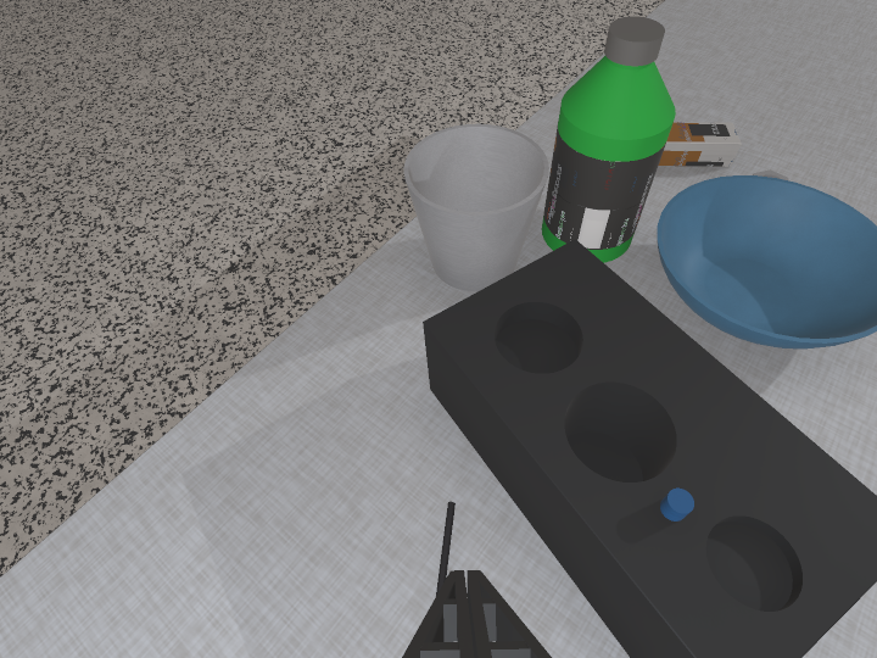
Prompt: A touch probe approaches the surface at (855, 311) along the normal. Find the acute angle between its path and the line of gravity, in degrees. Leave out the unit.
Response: 52

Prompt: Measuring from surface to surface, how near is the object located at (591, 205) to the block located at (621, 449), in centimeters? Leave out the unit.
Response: 5.2

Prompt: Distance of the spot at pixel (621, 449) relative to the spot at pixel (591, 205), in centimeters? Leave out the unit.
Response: 16.1

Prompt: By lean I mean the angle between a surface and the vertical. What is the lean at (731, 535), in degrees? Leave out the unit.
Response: 90

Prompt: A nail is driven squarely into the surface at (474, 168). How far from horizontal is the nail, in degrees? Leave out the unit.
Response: 10

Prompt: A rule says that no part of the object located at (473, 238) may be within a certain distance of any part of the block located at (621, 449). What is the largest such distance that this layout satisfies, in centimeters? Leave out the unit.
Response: 3.2

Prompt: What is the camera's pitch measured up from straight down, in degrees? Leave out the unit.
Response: 36

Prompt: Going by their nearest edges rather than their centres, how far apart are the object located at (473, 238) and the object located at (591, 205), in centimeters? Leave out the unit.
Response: 1.2

